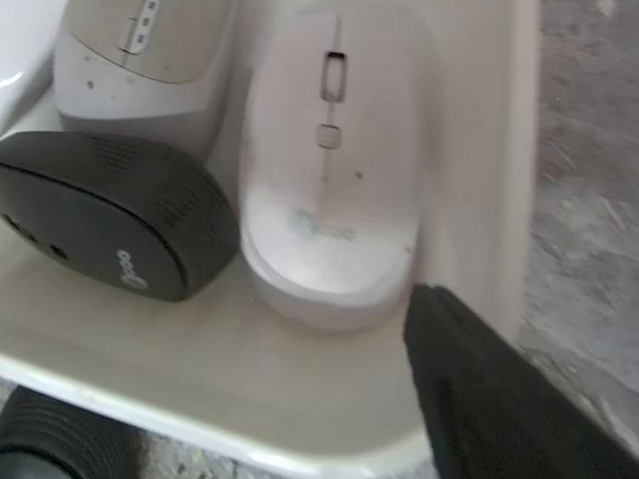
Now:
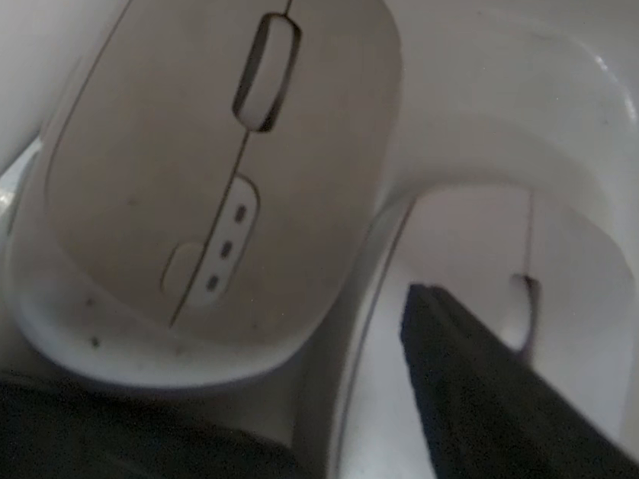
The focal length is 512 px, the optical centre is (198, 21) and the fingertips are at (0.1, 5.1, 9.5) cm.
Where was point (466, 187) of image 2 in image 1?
[304, 16]
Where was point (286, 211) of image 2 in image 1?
[176, 6]
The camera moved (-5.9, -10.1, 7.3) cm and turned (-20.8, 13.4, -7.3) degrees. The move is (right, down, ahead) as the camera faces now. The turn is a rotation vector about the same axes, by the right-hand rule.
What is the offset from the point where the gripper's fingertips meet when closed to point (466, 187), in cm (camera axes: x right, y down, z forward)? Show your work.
Match in image 1: (304, 16)
Lens distortion: small
Corrected for the turn = (304, 16) rotated by (20.8, -13.4, 7.3) degrees = (197, -170)
Shift in y = -170 - 187 = -357 px
Pixels from centre = -170 - 21 = -191 px
Depth = (focal length * move down - pixels from centre * move ahead) / shift = (512 * (-10.1) - (-191) * 7.3) / (-357) = (-5171.2 - (-1394.3)) / (-357) = -3776.9 / (-357) = 10.6 cm
Right of the camera ≈ 5.6 cm
Down from the camera ≈ 3.2 cm
From the fingertips = (right, down, depth) - fingertips = (5.6, 3.2, 10.6) - (0.1, 5.1, 9.5) = (5.5, -1.9, 1.1) cm
Between the fingers? no
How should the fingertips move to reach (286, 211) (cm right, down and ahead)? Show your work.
Match in image 1: (176, 6)
Lens distortion: small
Corrected for the turn = (176, 6) rotated by (20.8, -13.4, 7.3) degrees = (60, -207)
Shift in y = -207 - 211 = -418 px
Pixels from centre = -207 - 21 = -228 px
Depth = (focal length * move down - pixels from centre * move ahead) / shift = (512 * (-10.1) - (-228) * 7.3) / (-418) = (-5171.2 - (-1664.4)) / (-418) = -3506.8 / (-418) = 8.4 cm
Right of the camera ≈ 1.4 cm
Down from the camera ≈ 2.9 cm
From the fingertips = (right, down, depth) - fingertips = (1.4, 2.9, 8.4) - (0.1, 5.1, 9.5) = (1.3, -2.2, -1.1) cm
Between the fingers? no
